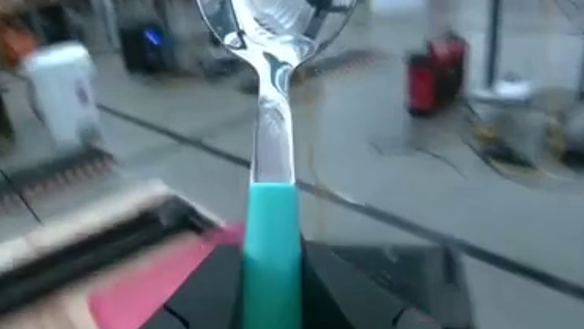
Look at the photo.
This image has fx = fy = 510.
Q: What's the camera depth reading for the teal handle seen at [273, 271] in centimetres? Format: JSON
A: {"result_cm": 9.9}
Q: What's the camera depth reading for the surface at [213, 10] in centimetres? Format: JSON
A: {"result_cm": 11.8}
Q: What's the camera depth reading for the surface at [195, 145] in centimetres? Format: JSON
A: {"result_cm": 331.6}
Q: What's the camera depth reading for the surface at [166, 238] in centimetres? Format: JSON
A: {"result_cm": 64.4}
